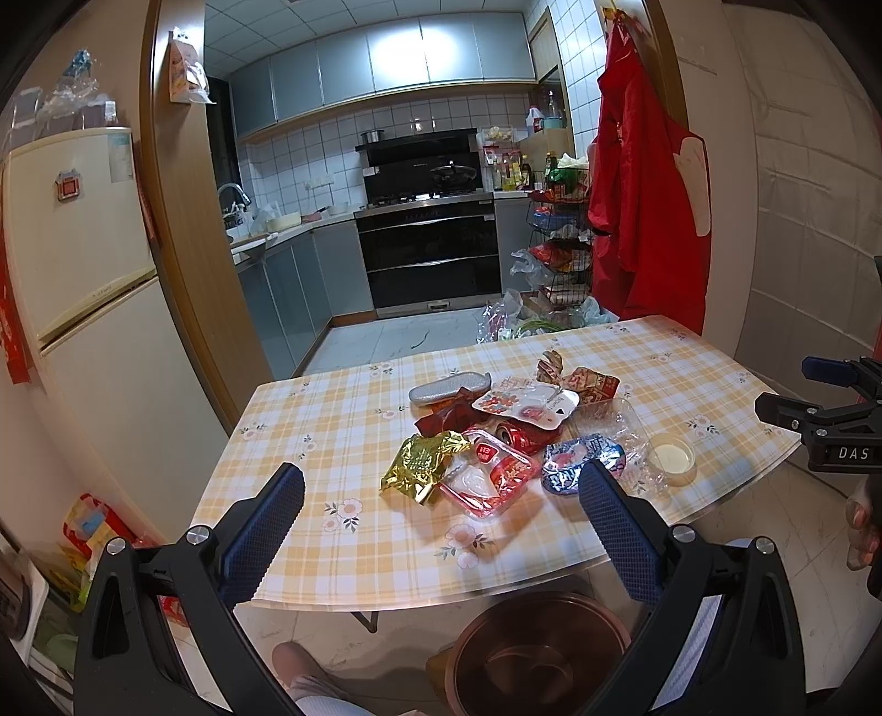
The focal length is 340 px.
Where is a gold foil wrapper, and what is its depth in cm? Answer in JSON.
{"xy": [422, 464], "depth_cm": 45.1}
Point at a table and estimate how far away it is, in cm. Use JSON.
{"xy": [342, 441], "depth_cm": 59.3}
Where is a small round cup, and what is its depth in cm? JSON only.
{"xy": [671, 457], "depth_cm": 43.6}
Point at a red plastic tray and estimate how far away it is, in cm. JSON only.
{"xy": [495, 475], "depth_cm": 43.3}
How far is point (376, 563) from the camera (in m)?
0.376
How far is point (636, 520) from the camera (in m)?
0.075
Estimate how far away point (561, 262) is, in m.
1.593
